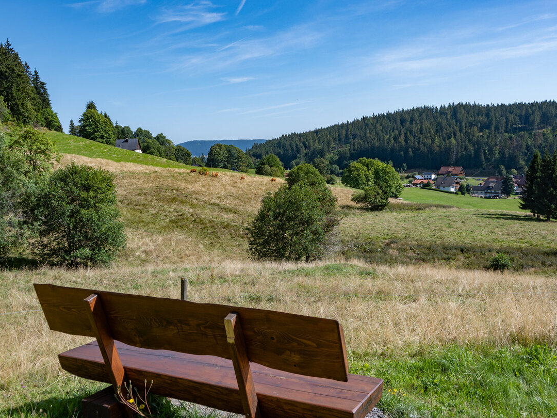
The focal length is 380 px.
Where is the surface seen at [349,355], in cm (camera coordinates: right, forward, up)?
(92, 486, -191)

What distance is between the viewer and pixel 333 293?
9337mm

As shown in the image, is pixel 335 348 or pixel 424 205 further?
pixel 424 205

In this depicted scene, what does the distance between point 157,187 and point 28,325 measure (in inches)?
1529

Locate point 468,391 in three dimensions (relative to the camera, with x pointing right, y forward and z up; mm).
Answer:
(1844, 3607, -1778)

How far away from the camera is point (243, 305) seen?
329 inches

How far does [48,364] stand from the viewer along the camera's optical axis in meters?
4.44

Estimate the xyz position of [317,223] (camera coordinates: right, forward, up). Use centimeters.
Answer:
(221, 2089, -82)

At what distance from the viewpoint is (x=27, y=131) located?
30.9 m

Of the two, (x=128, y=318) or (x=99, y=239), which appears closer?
(x=128, y=318)

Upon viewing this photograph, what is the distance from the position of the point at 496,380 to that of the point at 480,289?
6905mm

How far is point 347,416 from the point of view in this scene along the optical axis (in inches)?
89.8

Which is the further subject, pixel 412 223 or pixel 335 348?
pixel 412 223

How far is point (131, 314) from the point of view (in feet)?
8.90

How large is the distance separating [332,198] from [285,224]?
17.3ft

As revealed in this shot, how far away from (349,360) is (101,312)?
3.03 m

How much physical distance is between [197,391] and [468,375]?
2875 mm

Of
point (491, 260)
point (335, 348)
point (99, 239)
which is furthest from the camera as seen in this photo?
point (491, 260)

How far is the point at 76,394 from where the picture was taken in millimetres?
3757

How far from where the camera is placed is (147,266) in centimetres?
1956

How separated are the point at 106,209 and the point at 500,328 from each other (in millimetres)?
19305

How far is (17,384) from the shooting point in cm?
397

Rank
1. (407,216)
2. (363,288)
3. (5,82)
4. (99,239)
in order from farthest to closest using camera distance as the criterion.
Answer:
(5,82), (407,216), (99,239), (363,288)
